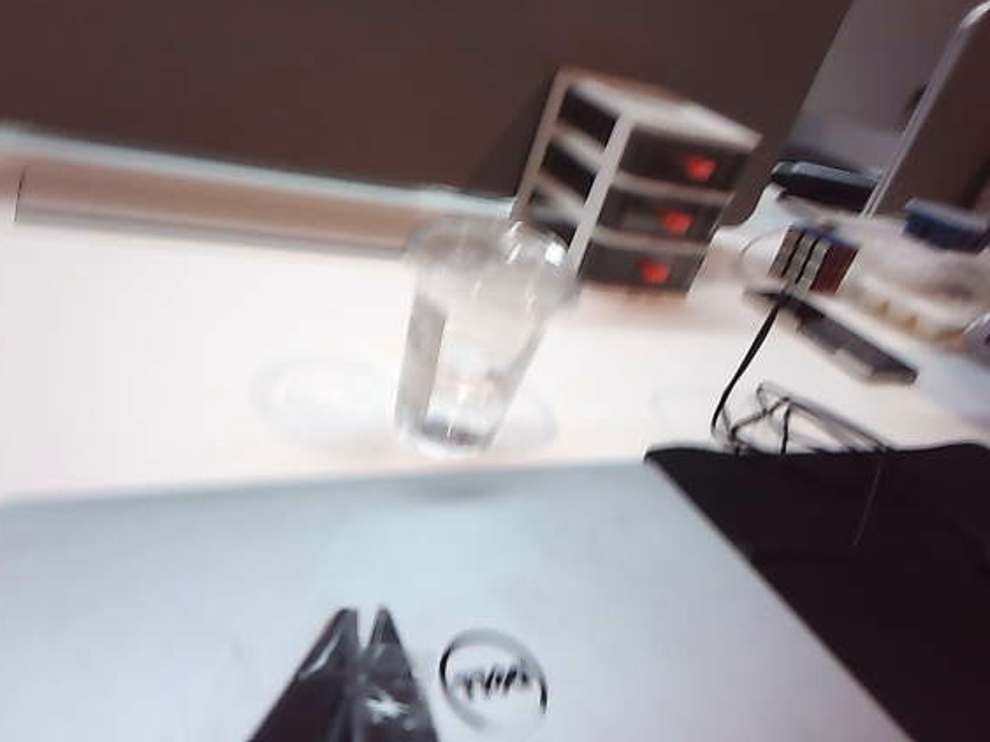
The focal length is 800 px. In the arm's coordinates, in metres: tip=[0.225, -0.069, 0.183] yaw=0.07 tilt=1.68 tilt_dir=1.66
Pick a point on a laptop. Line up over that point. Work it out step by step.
Laptop: at (218, 603)
Spot straight below the gripper: below the image
Offset right in the image: about -0.039 m
Offset up in the image: about 0.148 m
Image right, in the arm's axes = (cos(yaw), sin(yaw)) = (cos(0.07), sin(0.07)) = (0.998, 0.070)
Image up, in the arm's axes = (-sin(yaw), cos(yaw)) = (-0.070, 0.998)
Move = offset right * image right + offset up * image up = -0.039 * (0.998, 0.070) + 0.148 * (-0.070, 0.998) = (-0.049, 0.145) m
Goal = tip + move = (0.225, -0.069) + (-0.049, 0.145) = (0.176, 0.076) m
Distance to move = sqrt((-0.049)^2 + 0.145^2) = 0.153 m
Lined up already (within 0.02 m)? 0.153 >= 0.02, so no
